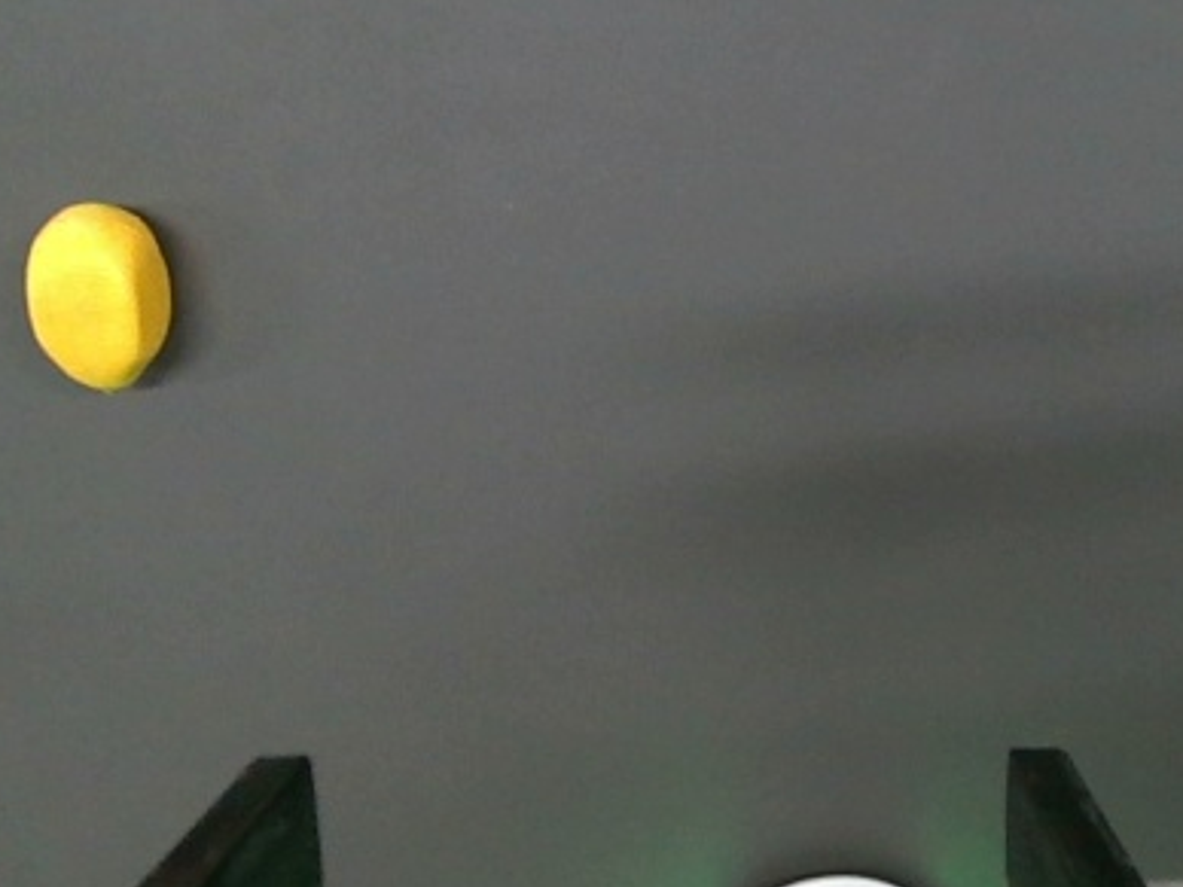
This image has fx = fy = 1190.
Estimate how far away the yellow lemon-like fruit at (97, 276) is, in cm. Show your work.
Real span ≈ 8.5 cm
Edges: (97, 205), (97, 388)
Span in the image = 388 - 205 = 183 px
Distance from the camera = focal length × real span / span in the image = 1190 × 8.5 / 183 = 55.3 cm
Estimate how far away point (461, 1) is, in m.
0.532
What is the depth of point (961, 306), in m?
0.584
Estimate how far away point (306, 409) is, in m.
0.588
